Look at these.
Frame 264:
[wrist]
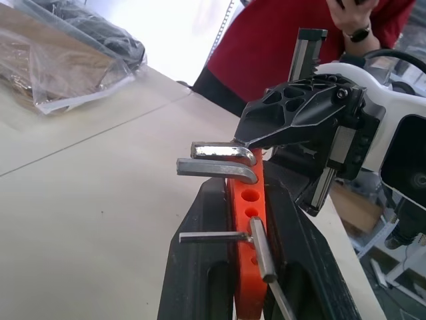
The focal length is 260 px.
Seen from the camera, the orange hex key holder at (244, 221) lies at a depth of 7 cm.
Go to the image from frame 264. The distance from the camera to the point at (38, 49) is 33 cm.
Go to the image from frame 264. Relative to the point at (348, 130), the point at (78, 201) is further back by 9 cm.
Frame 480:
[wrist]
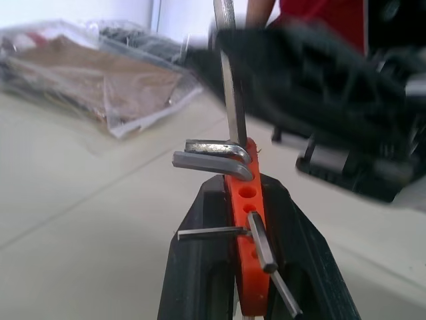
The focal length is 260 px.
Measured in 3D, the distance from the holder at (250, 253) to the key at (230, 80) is 4 cm.
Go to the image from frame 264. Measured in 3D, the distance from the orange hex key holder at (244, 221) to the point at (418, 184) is 11 cm.
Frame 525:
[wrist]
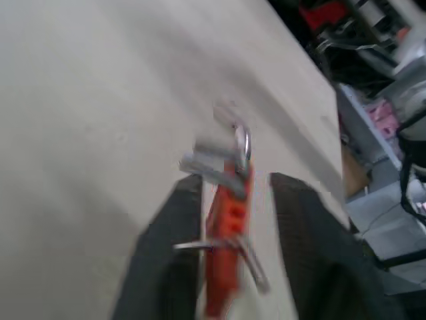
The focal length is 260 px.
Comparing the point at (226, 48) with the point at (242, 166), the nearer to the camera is the point at (242, 166).
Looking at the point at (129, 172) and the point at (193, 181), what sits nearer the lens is the point at (193, 181).
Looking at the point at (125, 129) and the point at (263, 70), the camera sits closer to the point at (125, 129).
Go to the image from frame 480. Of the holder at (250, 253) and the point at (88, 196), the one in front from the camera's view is the holder at (250, 253).
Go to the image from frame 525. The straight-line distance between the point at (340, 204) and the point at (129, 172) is 27 cm.
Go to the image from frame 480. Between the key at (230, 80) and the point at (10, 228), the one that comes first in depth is the key at (230, 80).
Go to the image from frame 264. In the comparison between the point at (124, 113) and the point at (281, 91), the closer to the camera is the point at (281, 91).
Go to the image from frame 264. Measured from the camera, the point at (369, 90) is 13 cm away.
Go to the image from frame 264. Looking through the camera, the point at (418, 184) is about 13 cm away.
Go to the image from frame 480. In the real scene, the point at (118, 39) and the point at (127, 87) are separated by 22 cm, point to point.
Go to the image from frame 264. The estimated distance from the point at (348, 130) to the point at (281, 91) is 4 cm.
